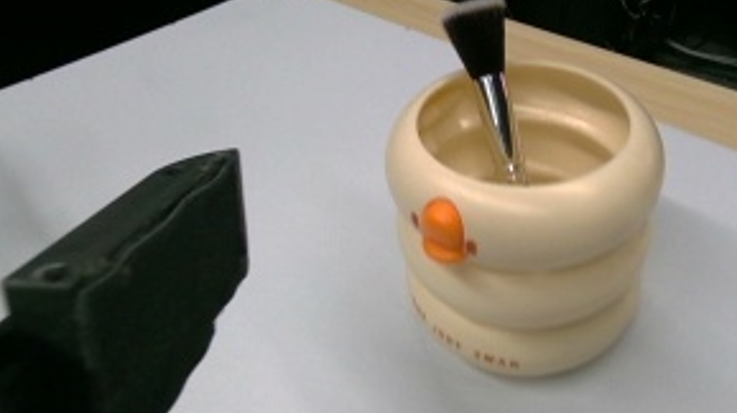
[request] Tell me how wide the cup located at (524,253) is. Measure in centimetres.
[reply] 9.3 cm
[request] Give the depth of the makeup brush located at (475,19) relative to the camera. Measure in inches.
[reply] 8.5 in
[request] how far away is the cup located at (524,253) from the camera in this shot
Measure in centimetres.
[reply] 17.4 cm
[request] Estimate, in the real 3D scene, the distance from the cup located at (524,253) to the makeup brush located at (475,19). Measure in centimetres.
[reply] 9.2 cm
